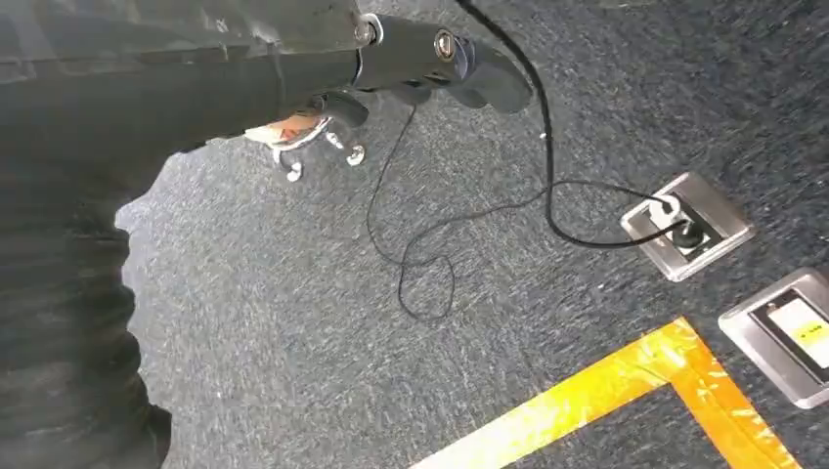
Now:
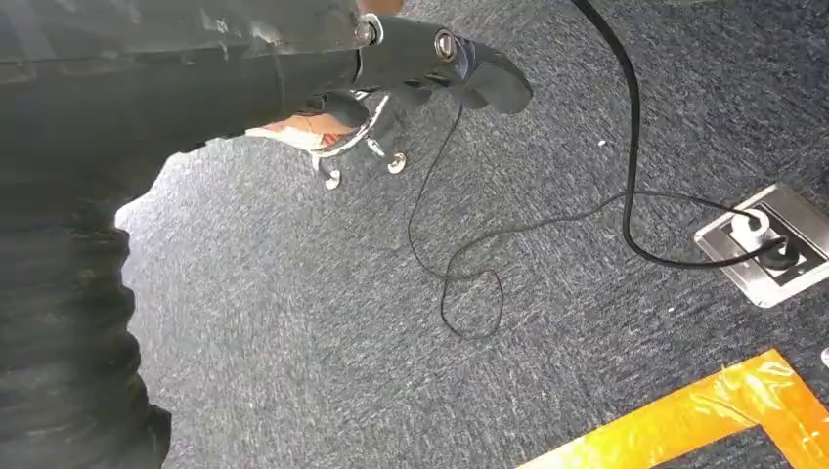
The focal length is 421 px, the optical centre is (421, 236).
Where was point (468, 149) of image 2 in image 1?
[423, 141]
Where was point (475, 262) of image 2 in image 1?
[430, 248]
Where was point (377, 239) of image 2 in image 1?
[338, 229]
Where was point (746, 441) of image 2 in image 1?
[659, 397]
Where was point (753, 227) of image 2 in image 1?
[666, 211]
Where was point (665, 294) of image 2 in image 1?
[596, 273]
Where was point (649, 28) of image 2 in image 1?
[585, 29]
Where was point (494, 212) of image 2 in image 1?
[446, 201]
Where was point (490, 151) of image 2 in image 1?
[443, 144]
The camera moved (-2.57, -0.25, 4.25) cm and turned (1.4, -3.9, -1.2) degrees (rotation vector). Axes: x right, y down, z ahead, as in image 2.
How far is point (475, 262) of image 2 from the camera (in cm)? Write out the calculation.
In image 1: (430, 248)
Lens distortion: small
With the camera's turn undone = (430, 248) rotated by (-1.4, 3.9, 1.2) degrees = (458, 259)
Disparity in x = 458 - 475 = -17 px
Pixels from centre = 458 - 421 = 37 px
Depth = (focal length * move right - pixels from centre * move ahead) / disparity = (421 * (-2.57) - 37 * 4.25) / (-17) = (-1081.97 - 157.25) / (-17) = -1239.22 / (-17) = 72.9 cm
